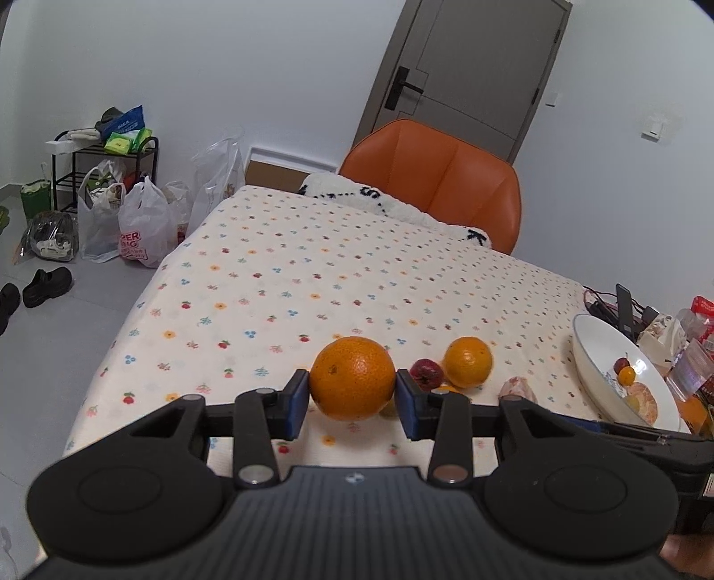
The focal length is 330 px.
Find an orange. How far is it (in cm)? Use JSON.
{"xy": [353, 373], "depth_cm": 13.7}
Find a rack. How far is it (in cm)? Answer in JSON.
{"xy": [150, 151], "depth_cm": 130.0}
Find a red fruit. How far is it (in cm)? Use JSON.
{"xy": [427, 373], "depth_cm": 21.2}
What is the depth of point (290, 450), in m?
0.157
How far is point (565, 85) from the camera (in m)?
1.201
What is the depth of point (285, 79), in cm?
131.2
